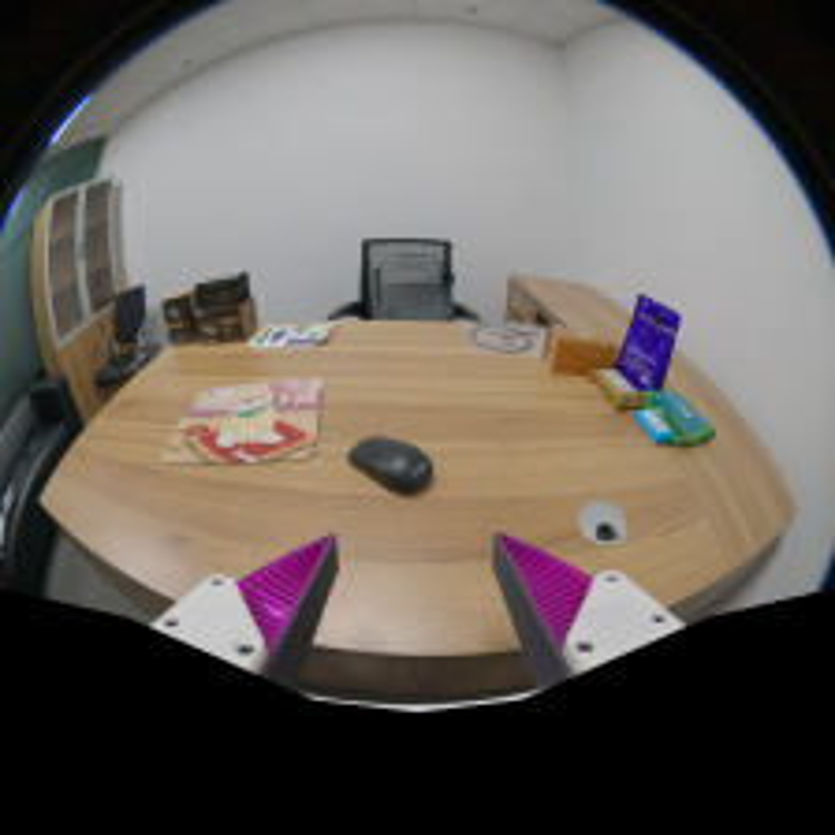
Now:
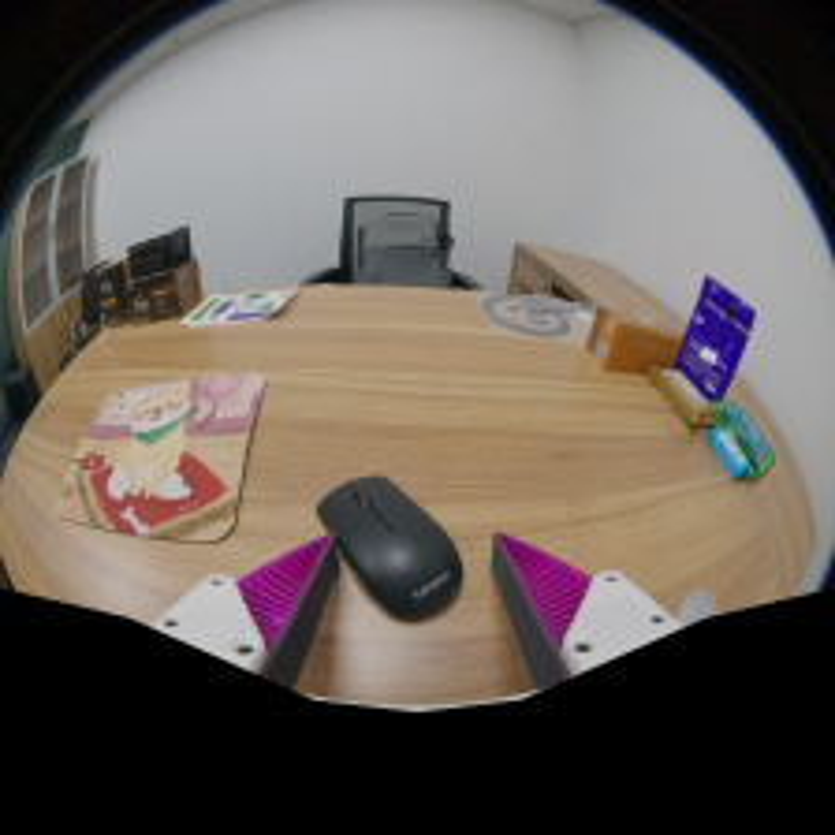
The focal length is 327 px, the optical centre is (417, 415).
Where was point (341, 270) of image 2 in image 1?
[361, 304]
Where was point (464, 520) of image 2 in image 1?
[437, 447]
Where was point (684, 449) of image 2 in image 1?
[607, 421]
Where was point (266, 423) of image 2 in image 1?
[328, 404]
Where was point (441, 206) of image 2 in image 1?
[445, 246]
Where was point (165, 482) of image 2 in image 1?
[265, 435]
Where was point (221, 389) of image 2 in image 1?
[294, 387]
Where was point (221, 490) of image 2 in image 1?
[306, 435]
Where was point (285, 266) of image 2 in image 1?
[310, 299]
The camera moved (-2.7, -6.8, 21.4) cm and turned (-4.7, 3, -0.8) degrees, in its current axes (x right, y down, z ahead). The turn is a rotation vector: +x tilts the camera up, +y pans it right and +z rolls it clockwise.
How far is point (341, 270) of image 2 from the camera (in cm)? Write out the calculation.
Match in image 1: (361, 304)
Lens distortion: too large to triangulate
Estimated depth: about 115.8 cm
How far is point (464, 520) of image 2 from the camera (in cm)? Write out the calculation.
Match in image 1: (437, 447)
Lens distortion: small
With the camera's turn undone = (437, 447) rotated by (4.7, -3, 0.8) degrees = (420, 420)
Shift in y = 420 - 520 = -100 px
Pixels from centre = 420 - 415 = 5 px
Depth = (focal length * move down - pixels from centre * move ahead) / shift = (327 * (-6.8) - 5 * 21.4) / (-100) = (-2223.6 - 107) / (-100) = -2330.6 / (-100) = 23.3 cm
